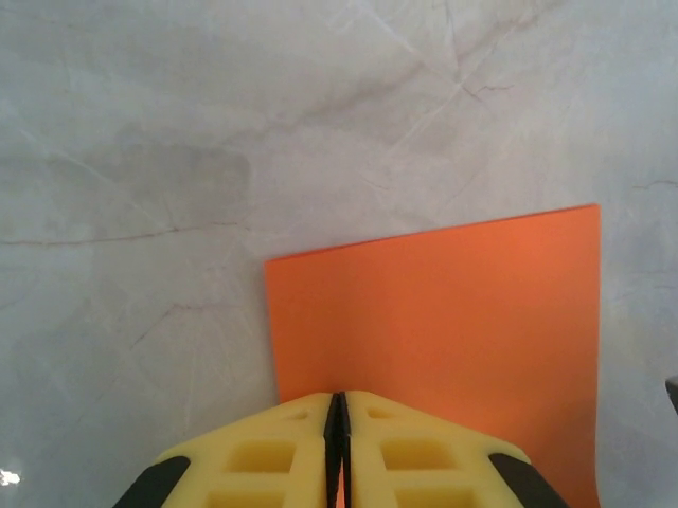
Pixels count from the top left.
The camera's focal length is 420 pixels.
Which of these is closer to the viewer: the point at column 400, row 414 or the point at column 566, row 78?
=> the point at column 400, row 414
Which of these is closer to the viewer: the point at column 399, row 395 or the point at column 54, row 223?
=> the point at column 54, row 223
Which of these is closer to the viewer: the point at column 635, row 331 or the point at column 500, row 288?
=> the point at column 500, row 288
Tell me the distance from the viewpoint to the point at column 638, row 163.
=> 4.7 in
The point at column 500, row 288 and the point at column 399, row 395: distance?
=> 1.5 in
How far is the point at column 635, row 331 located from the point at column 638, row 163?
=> 2.0 in
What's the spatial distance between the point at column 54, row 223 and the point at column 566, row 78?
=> 4.7 in
